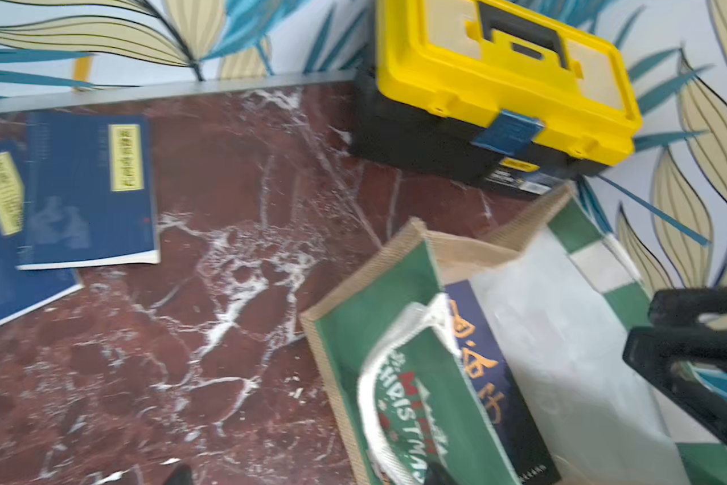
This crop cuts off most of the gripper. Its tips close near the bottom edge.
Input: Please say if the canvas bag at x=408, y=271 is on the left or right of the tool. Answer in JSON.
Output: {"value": "right"}
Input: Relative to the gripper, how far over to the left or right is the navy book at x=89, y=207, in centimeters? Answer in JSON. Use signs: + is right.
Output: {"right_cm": -23.9}
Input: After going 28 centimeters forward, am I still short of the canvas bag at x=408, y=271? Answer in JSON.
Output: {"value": false}
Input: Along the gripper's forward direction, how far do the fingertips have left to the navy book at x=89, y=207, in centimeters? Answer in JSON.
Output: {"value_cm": 33.9}
